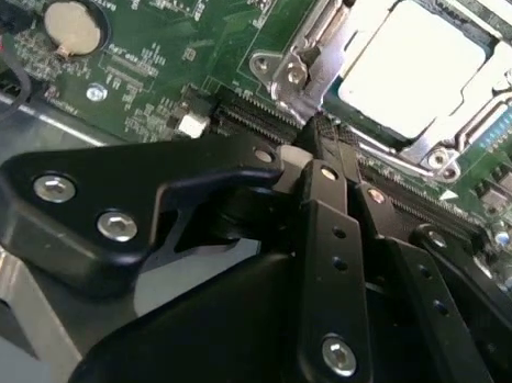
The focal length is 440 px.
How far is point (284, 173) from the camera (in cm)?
11.7
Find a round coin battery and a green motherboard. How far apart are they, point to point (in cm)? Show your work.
Round coin battery: pixel (69, 27), depth ≈ 15.7 cm
Green motherboard: pixel (143, 4), depth ≈ 15.7 cm
Gap in the image plane ≈ 2.8 cm
Depth gap = 15.7 - 15.7 = 0.0 cm
Distance = √(gap in the image plane² + depth gap²) = √(2.8² + 0.0²) = 2.8 cm
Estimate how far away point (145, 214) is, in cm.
7.5
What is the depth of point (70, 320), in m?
0.063
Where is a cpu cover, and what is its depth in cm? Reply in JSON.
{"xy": [313, 43], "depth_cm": 15.6}
